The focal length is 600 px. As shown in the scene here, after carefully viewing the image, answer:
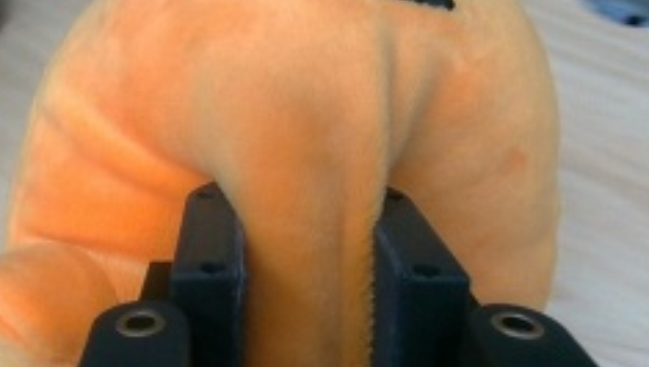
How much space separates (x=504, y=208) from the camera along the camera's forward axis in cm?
12.6

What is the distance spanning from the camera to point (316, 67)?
0.089 metres

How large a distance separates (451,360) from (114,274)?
7.1 centimetres

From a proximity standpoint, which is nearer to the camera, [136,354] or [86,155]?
[136,354]

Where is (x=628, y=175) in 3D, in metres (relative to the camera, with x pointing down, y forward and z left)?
(-0.003, 0.253, -0.117)

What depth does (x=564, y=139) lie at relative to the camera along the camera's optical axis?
0.262 m

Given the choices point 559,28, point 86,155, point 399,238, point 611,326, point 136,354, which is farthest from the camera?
point 559,28

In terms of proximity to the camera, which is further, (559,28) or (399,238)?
(559,28)

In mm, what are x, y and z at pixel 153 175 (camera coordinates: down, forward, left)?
(-2, 110, 32)

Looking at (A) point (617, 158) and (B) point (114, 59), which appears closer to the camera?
(B) point (114, 59)

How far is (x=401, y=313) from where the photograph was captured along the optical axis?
79 millimetres

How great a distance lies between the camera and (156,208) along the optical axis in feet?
0.375

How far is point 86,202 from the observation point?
11.5 centimetres

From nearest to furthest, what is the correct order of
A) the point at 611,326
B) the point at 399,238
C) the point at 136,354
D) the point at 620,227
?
1. the point at 136,354
2. the point at 399,238
3. the point at 611,326
4. the point at 620,227

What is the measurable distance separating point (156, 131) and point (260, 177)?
0.96 inches

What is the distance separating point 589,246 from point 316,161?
177 millimetres

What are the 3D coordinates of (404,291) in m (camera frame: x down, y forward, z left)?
(0.014, 0.078, -0.010)

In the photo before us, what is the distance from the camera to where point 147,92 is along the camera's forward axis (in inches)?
3.85

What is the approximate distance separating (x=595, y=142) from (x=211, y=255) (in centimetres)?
22.1

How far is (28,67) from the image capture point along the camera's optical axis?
0.898 feet

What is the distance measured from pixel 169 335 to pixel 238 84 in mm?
39

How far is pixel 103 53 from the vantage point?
102 millimetres
